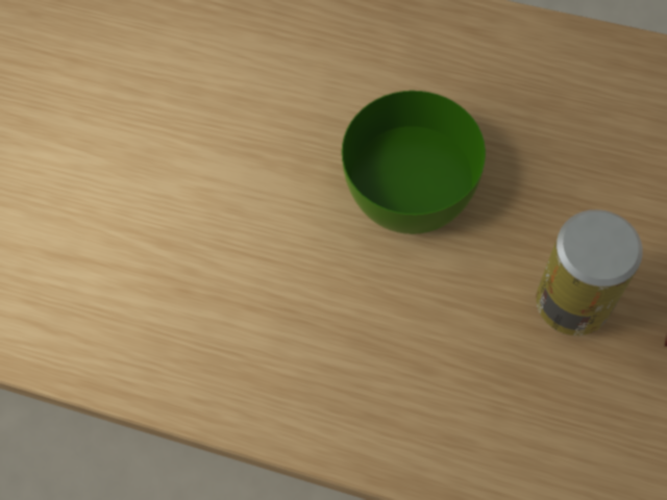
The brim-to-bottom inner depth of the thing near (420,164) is 2.0 in.
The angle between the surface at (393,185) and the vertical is 90 deg.
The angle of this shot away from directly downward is 25 deg.
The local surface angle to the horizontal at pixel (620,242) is 0 deg.
